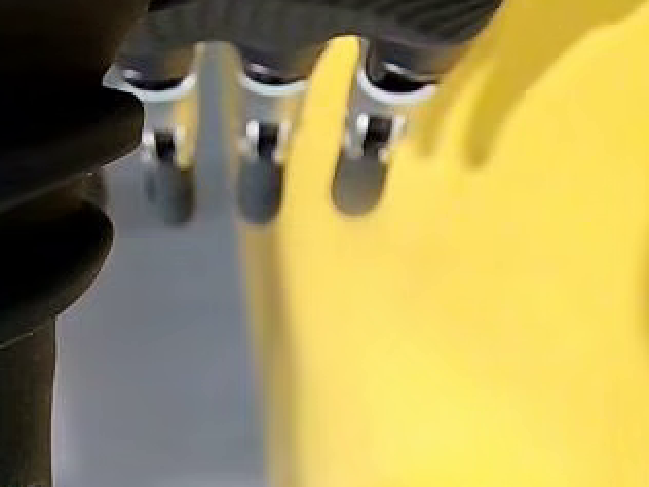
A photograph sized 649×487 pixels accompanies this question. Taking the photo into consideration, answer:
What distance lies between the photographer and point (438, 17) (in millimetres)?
111

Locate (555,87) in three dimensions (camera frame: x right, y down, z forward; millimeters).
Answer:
(52, -36, 165)

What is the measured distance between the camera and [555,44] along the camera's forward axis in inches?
6.58

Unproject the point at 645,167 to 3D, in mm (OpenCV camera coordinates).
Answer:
(56, -13, 131)

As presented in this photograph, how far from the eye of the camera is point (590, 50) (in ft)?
0.474

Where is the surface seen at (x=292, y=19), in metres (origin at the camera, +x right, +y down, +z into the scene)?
(-0.006, -0.036, 0.105)

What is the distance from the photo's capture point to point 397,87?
156mm

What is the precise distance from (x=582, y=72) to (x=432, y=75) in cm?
3.1

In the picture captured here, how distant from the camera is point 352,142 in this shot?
0.591 feet

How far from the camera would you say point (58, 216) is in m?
0.068

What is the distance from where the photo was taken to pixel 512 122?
18.8 cm

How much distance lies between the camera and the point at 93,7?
0.196 feet

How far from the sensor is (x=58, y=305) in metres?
0.066
